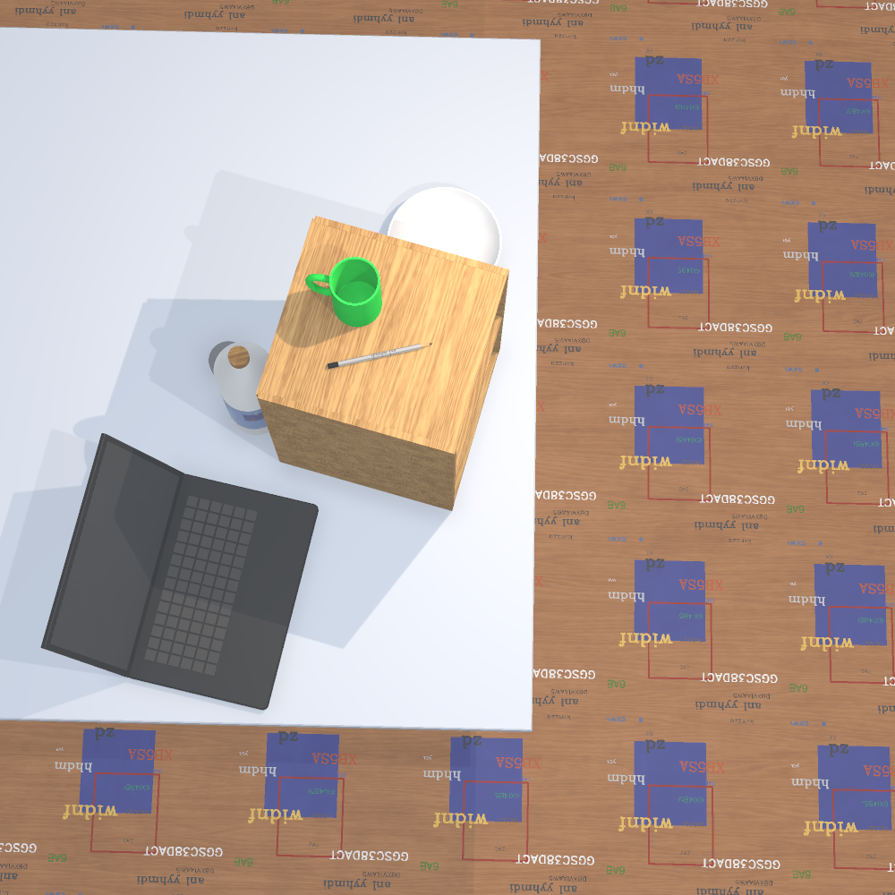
Guess how far the spot at (x=76, y=616) is from the lens. Answer in a sentence.
It's roughly 2.95m from the lens.
Is the mug at (x=352, y=291) less than 1m out from the lens?
no
How far away from the viewer does the bottle at (x=242, y=384) sit? Tell me briefly.
2.91m.
does the pencil at (x=377, y=355) sit further than 4.2m away from the lens
no
Tell me the distance from the viewpoint to the laptop at (x=180, y=578). Answer in a sentence.
It's 3.10m away.
Find the distance between the spot at (x=250, y=417) and the camera. Tell me briefly.
Somewhere near 3.05m.
Pick the nearer of the spot at (x=188, y=123) and the spot at (x=565, y=372). Answer in a sentence.
The spot at (x=188, y=123) is closer to the camera.
